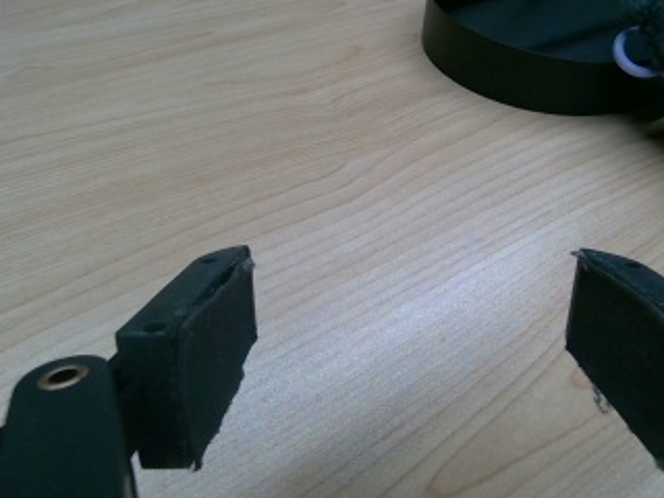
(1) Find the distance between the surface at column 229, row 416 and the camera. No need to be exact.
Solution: approx. 14 centimetres
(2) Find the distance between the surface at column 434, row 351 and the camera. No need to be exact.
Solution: approx. 15 centimetres
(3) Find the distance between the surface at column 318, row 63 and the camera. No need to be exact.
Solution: approx. 27 centimetres
